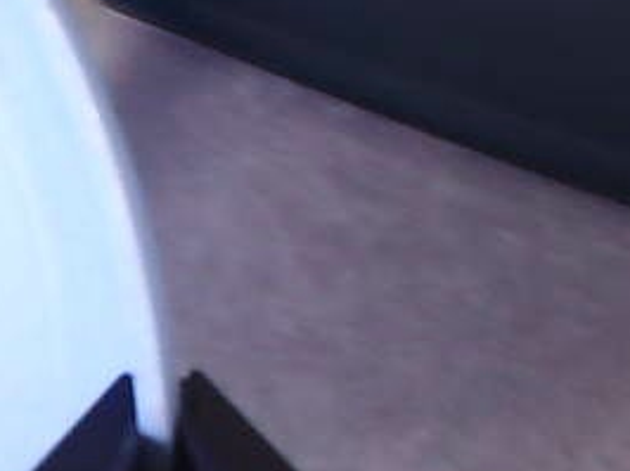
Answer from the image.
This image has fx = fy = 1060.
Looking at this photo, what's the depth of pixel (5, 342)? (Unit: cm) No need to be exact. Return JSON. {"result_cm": 15}
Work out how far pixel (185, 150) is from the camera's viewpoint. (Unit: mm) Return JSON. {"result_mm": 342}
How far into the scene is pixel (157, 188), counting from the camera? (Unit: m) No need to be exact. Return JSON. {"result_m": 0.34}
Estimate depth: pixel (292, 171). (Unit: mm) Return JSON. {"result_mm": 334}
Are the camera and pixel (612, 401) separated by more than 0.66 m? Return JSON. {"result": false}
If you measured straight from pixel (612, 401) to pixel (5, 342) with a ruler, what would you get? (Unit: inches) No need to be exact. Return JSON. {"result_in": 8}
